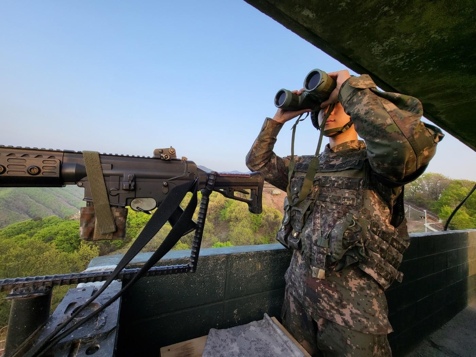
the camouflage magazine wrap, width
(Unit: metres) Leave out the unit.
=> 0.101
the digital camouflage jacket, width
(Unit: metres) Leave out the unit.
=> 0.452
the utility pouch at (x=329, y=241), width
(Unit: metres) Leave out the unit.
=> 0.107
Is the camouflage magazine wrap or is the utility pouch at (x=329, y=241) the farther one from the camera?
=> utility pouch
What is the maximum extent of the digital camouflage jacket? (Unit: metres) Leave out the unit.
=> 0.676
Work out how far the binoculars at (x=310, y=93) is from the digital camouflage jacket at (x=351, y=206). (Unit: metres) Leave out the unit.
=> 0.355
